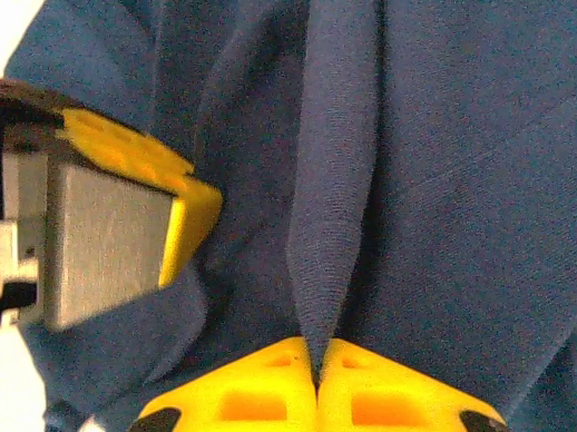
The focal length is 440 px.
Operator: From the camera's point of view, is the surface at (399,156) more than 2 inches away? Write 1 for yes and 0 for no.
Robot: 1
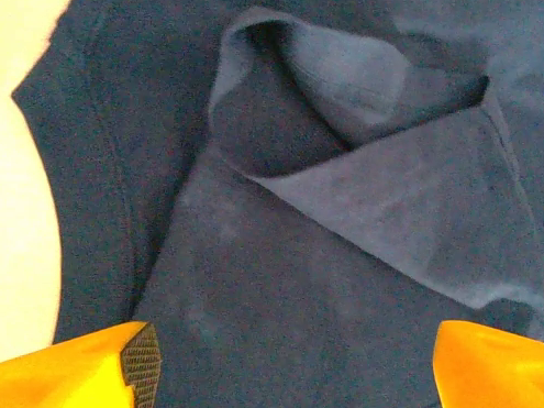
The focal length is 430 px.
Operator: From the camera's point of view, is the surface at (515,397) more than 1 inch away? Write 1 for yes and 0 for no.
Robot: 1
